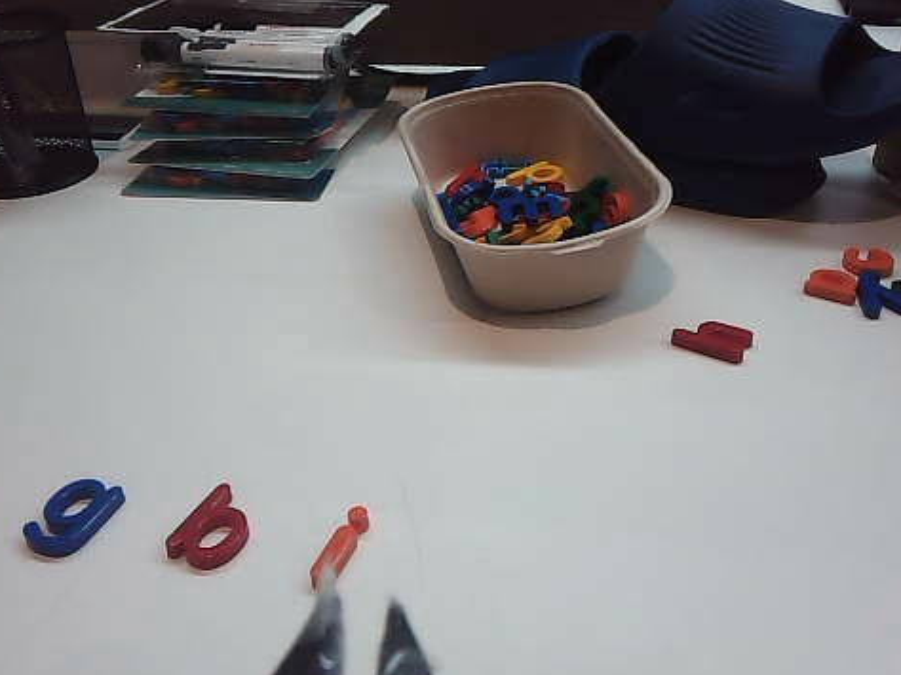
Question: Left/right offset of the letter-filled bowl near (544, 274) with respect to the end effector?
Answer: Close to 5.1 centimetres to the right.

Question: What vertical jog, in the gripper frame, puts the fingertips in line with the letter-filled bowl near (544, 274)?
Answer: Shift 11.9 centimetres down.

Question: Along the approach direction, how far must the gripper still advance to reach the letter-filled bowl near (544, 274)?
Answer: Approximately 27.6 centimetres.

